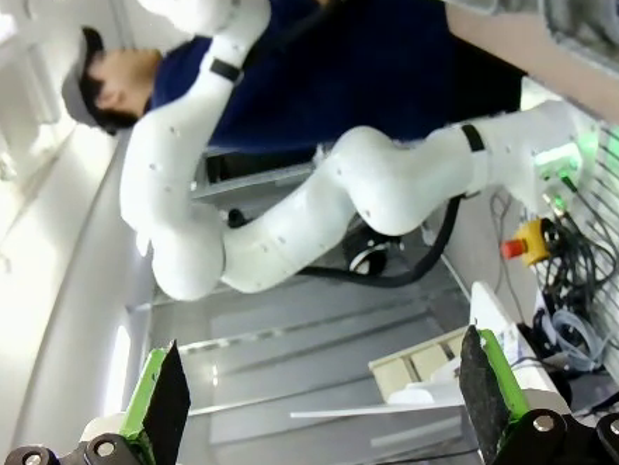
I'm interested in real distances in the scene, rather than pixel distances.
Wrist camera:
range the spot at pixel 374,146 to the spot at pixel 91,217 - 296 cm
the spot at pixel 301,401 observed depth - 345 cm
farther one between the spot at pixel 77,380 and the spot at pixel 374,146 - the spot at pixel 77,380
the spot at pixel 91,217 minus the spot at pixel 528,172 depth - 250 cm
distance from camera to the spot at pixel 522,23 - 61 cm
spatial distance the spot at pixel 301,401 to the spot at pixel 292,457 - 44 cm
the spot at pixel 292,457 depth value - 312 cm
